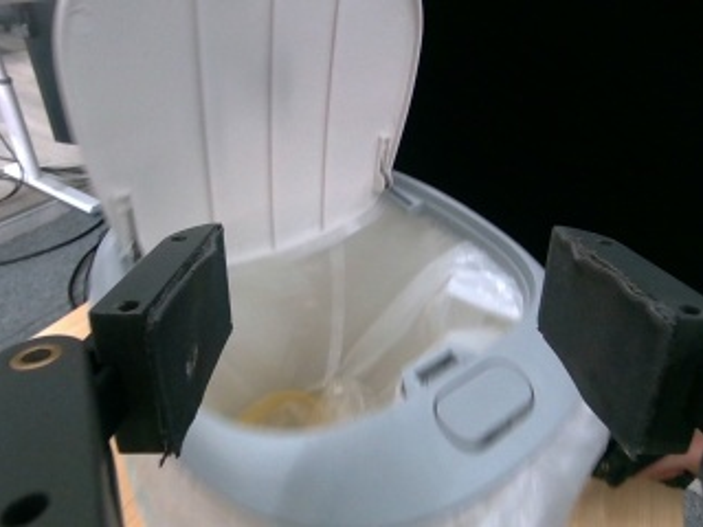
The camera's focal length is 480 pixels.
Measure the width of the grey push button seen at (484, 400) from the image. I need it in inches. 0.8in
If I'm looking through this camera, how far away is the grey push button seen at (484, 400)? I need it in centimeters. 16.7cm
